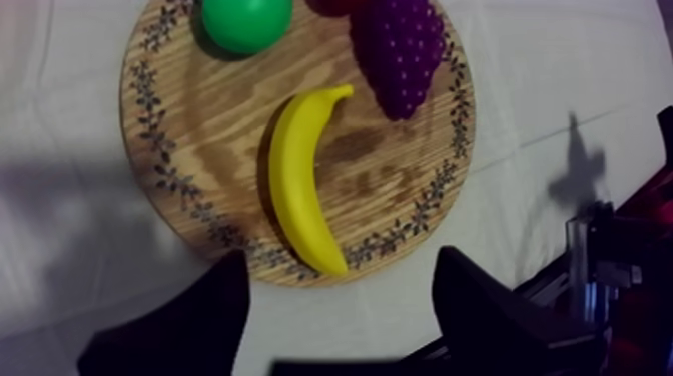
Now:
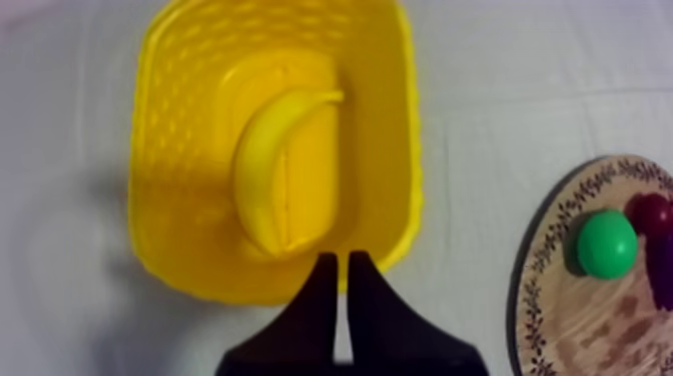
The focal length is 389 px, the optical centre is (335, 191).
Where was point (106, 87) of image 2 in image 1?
out of view
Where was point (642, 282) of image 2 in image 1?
[351, 77]
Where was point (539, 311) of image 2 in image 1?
[157, 101]
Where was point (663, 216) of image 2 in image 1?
out of view
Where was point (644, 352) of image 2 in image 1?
[377, 178]
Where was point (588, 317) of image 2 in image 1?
[251, 116]
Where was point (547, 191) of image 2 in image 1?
out of view
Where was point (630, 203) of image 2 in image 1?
out of view
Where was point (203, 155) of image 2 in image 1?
out of view
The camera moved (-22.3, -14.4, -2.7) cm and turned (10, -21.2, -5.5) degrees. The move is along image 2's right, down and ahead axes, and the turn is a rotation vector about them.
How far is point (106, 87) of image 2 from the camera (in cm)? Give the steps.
Match in image 1: out of view, so can't triangulate
Depth by eye ≈ 32.8 cm
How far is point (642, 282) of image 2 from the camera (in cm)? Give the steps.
Match in image 1: (351, 77)
Lens distortion: too large to triangulate
Depth by eye ≈ 34.7 cm
